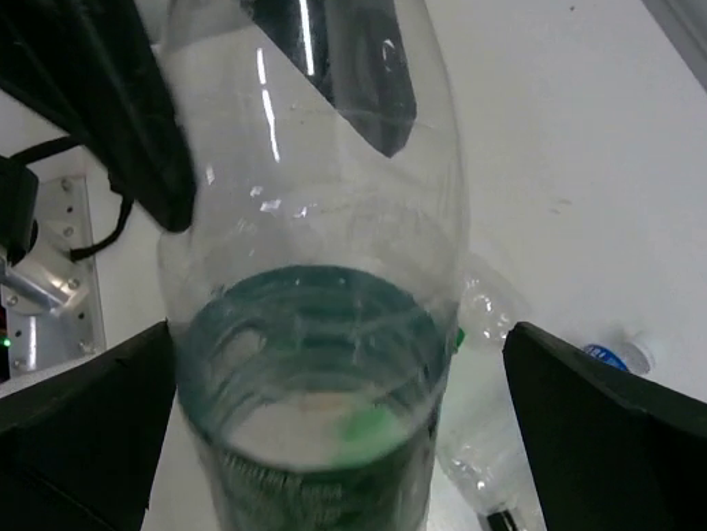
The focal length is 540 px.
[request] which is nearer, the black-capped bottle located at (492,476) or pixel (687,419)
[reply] Pixel (687,419) is closer to the camera.
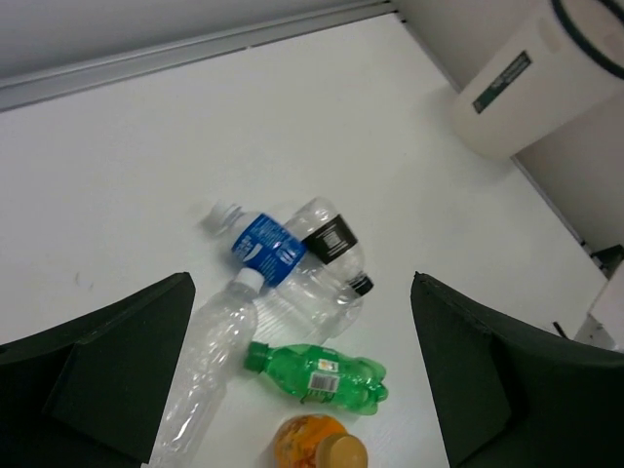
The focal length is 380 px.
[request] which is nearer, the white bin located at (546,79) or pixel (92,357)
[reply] Pixel (92,357) is closer to the camera.
